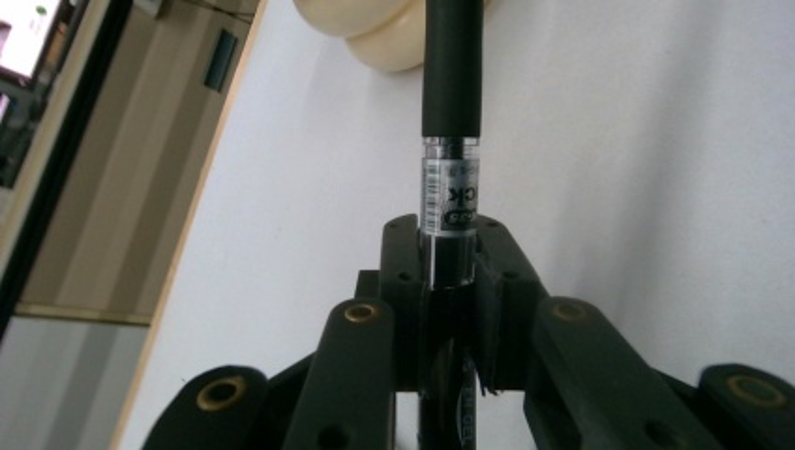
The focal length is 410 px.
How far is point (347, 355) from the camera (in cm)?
6.1
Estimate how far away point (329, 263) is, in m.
0.227
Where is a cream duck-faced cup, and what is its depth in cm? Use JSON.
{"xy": [375, 36], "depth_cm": 19.4}
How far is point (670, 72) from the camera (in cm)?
12.8
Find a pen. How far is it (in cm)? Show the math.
Position in the image: (450, 113)
Edges: (418, 224), (473, 225)
Apparent span = √((473 − 418)² + (225 − 224)²) = 55 px
True span ≈ 1.1 cm
Depth = focal length × true span ÷ apparent span = 410 × 1.1 ÷ 55 = 8.2 cm
